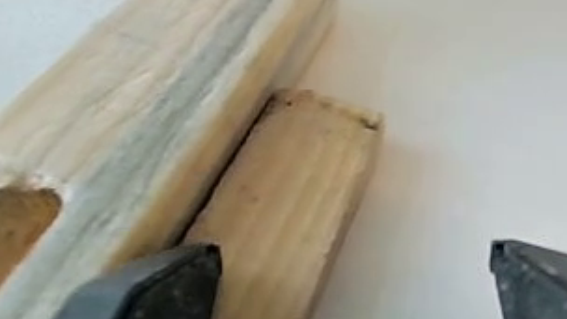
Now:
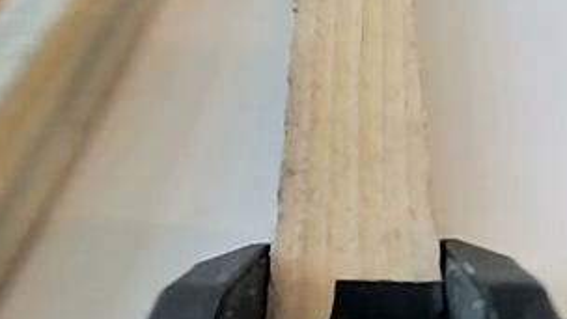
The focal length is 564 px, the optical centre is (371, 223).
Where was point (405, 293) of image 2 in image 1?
moved
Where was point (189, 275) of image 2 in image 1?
on the gripper
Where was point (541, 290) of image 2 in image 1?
on the gripper
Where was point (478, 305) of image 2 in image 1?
on the gripper
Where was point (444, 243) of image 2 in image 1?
on the gripper
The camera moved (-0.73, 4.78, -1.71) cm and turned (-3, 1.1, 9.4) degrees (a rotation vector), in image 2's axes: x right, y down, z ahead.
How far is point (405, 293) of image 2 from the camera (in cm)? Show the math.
In image 1: it moved, so can't triangulate
Depth by eye ~ 8.7 cm
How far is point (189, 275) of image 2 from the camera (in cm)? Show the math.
In image 1: it moves with the camera, so can't triangulate
Depth by eye ~ 8.0 cm
